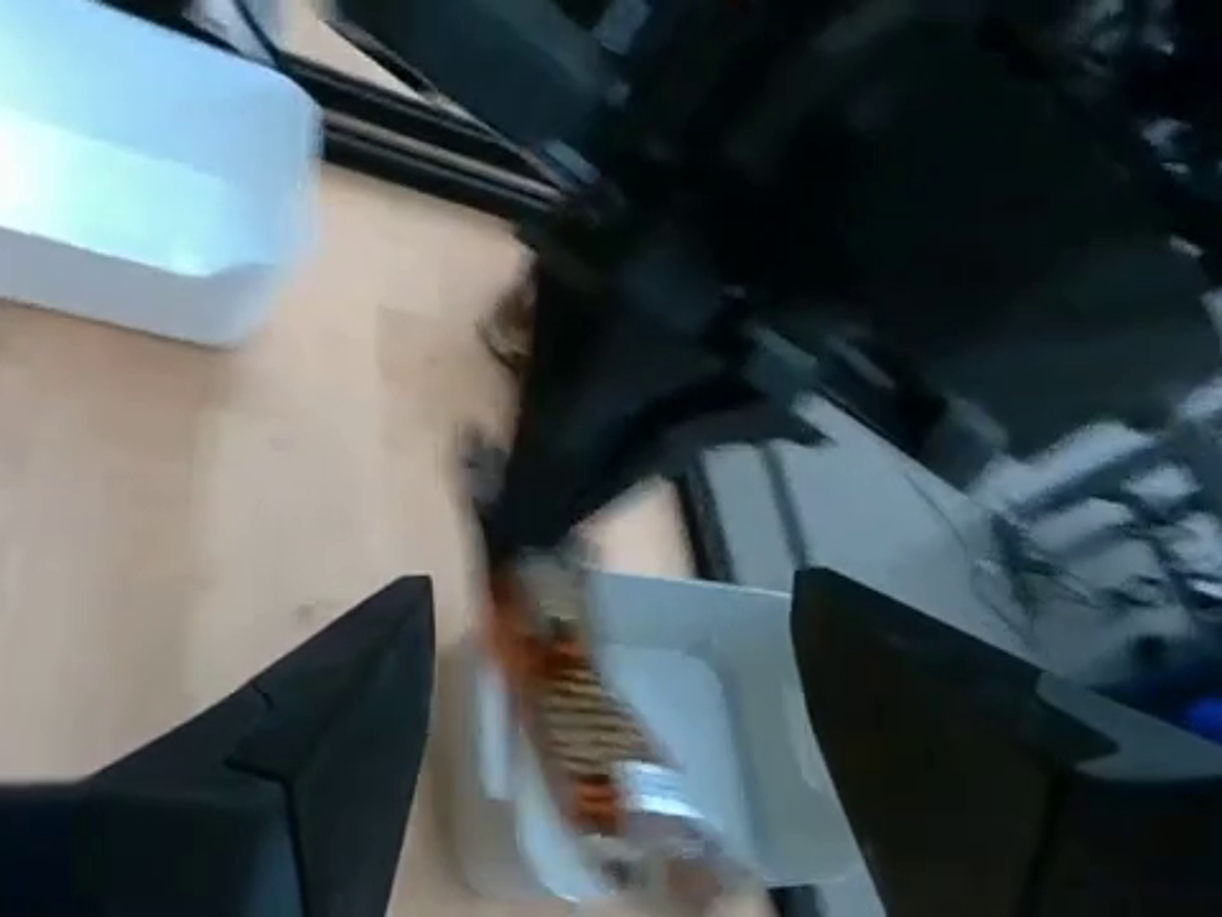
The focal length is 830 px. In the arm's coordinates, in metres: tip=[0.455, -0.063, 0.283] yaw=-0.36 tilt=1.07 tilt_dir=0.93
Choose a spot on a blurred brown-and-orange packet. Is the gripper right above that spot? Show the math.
Blurred brown-and-orange packet: at (571, 701)
Where the gripper would land: (213, 908)
Gap right in the picture ≈ 0.029 m
Gap up in the picture ≈ 0.011 m
Picture right, in the arm's axes = (cos(yaw), sin(yaw)) = (cos(-0.36), sin(-0.36)) = (0.936, -0.352)
Picture up, in the arm's axes = (-sin(yaw), cos(yaw)) = (0.352, 0.936)
Move = gap right × picture right + gap up × picture up = 0.029 × (0.936, -0.352) + 0.011 × (0.352, 0.936) = (0.031, 0.000) m
Goal = tip + move = (0.455, -0.063) + (0.031, 0.000) = (0.486, -0.063) m
Distance to move = √(0.031² + 0.000²) = 0.031 m
Lined up (within 0.02 m)? 0.031 ≥ 0.02, so no
